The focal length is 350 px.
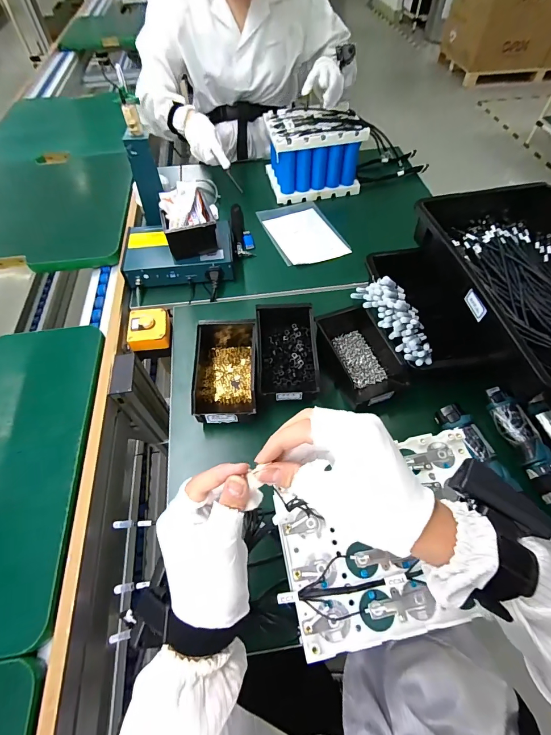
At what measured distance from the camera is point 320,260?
0.813 metres

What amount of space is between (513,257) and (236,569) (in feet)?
2.340

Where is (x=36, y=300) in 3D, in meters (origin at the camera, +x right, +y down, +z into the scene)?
(-0.837, -0.236, 1.212)

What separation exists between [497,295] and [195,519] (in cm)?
61.7

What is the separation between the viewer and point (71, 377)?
2.258ft

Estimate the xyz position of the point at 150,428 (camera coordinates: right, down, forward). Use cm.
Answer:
(-25.2, 12.3, 69.7)

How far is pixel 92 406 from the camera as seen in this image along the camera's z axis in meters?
0.567

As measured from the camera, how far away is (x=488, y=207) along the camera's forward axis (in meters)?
0.683

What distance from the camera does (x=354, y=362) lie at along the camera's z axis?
64.5cm

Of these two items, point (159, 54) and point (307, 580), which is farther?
point (159, 54)

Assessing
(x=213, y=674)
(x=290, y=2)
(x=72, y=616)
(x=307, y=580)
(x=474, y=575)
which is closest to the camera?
(x=474, y=575)

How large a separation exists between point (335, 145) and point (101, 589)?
1020mm

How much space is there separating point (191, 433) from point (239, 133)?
2.976 ft

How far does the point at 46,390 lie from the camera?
65.1 centimetres

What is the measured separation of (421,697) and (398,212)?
1.051m

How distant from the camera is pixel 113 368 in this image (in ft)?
2.039

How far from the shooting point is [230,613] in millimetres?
262

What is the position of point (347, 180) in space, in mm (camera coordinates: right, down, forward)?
(195, -508, 939)

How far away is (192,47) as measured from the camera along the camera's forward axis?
33.36 inches

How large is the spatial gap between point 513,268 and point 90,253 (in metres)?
1.100

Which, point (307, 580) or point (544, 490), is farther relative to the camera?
point (544, 490)

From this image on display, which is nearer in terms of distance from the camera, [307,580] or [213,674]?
[213,674]

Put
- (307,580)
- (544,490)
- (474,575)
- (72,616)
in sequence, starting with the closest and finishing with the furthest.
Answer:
1. (474,575)
2. (307,580)
3. (72,616)
4. (544,490)
